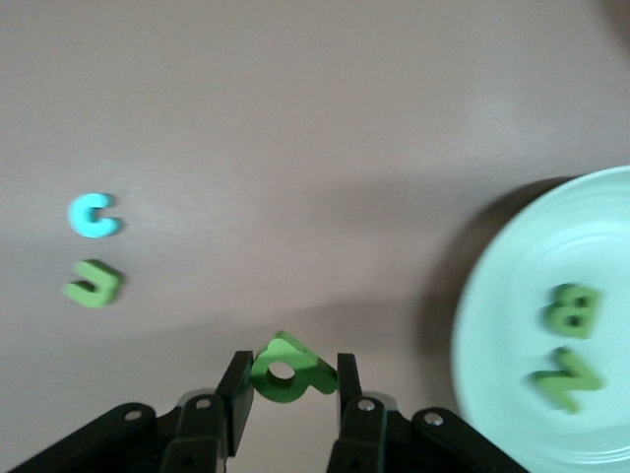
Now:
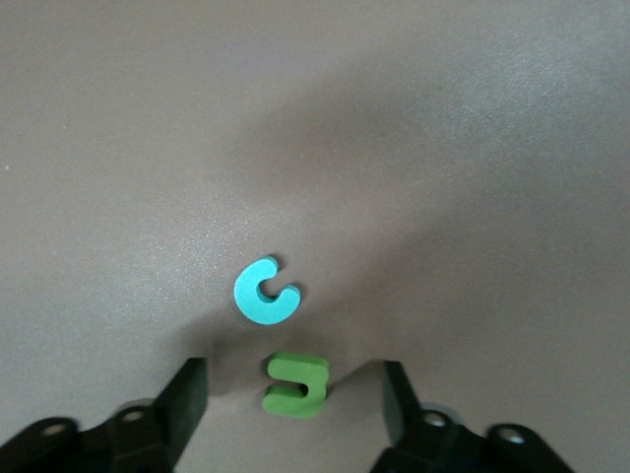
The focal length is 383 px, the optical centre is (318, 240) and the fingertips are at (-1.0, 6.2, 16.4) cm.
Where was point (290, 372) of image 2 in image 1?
[87, 273]
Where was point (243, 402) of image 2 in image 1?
[48, 282]
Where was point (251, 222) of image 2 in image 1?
[103, 169]
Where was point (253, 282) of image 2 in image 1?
[84, 205]
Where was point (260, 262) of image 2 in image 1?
[94, 194]
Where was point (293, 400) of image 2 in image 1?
[82, 291]
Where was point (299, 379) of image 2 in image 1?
[92, 279]
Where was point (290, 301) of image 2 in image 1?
[108, 227]
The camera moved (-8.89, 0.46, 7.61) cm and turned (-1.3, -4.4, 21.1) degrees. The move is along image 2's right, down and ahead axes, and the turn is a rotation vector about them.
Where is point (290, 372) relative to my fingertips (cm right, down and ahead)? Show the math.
In image 1: (87, 273)
Lens distortion: small
Corrected for the turn = (87, 273) rotated by (1.3, 4.4, -21.1) degrees = (150, 335)
Disparity in x = 150 - 290 = -140 px
Pixels from centre = 150 - 318 = -168 px
Depth = (focal length * move right - pixels from centre * move ahead) / disparity = (383 * (-8.89) - (-168) * 7.61) / (-140) = (-3404.87 - (-1278.48)) / (-140) = -2126.39 / (-140) = 15.2 cm
Right of the camera = (x - centre x) * depth / focal length = (290 - 318) * 15.2 / 383 = -1.1 cm
Down from the camera = (y - centre y) * depth / focal length = (372 - 240) * 15.2 / 383 = 5.2 cm
Offset = (right, down, depth) - fingertips = (-1.1, 5.2, 15.2) - (-1.0, 6.2, 16.4) = (-0.1, -1.0, -1.2) cm
If I closed now, would that point be between the fingertips? maybe
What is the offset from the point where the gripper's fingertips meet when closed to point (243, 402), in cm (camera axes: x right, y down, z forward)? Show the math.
In image 1: (48, 282)
Lens distortion: small
Corrected for the turn = (48, 282) rotated by (1.3, 4.4, -21.1) degrees = (120, 356)
Disparity in x = 120 - 243 = -123 px
Pixels from centre = 120 - 318 = -198 px
Depth = (focal length * move right - pixels from centre * move ahead) / disparity = (383 * (-8.89) - (-198) * 7.61) / (-123) = (-3404.87 - (-1506.78)) / (-123) = -1898.09 / (-123) = 15.4 cm
Right of the camera = (x - centre x) * depth / focal length = (243 - 318) * 15.4 / 383 = -3.0 cm
Down from the camera = (y - centre y) * depth / focal length = (402 - 240) * 15.4 / 383 = 6.5 cm
Offset = (right, down, depth) - fingertips = (-3.0, 6.5, 15.4) - (-1.0, 6.2, 16.4) = (-2.0, 0.3, -1.0) cm
If I closed now, would that point be between the fingertips? yes
